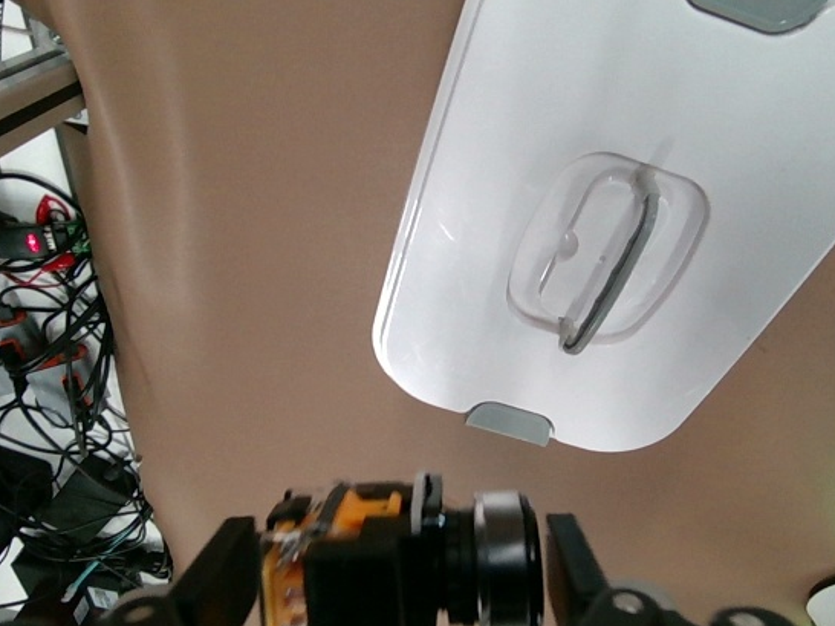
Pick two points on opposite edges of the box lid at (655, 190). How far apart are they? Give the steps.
Real size: about 23.4 cm
Endpoints: (429, 125), (834, 242)
Size in the image = sqrt((834 - 429)^2 + (242 - 125)^2) = 422 px
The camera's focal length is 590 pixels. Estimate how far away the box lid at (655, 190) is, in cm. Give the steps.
Distance = focal length * real size / size in the image = 590 * 23.4 / 422 = 32.7 cm
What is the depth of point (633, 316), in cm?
37.4
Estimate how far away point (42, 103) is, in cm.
42.8
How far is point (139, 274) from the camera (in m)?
0.60
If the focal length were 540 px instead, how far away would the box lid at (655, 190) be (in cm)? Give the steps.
Distance = focal length * real size / size in the image = 540 * 23.4 / 422 = 29.9 cm
